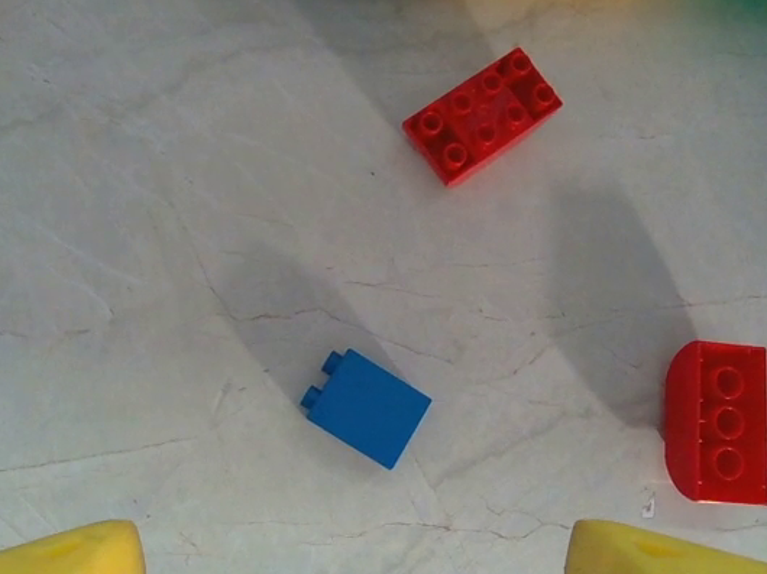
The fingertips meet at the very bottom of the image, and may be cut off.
How far in front of the end effector tip, along its axis, is the red lego at pixel 498,104 (centimetres)? Just the number.
18.5

Which way and how far, horizontally and vertically, to line the fingers up with the red lego at pixel 498,104 (centimetres)? Just the number. Positive means right and down.
6.1, -5.6

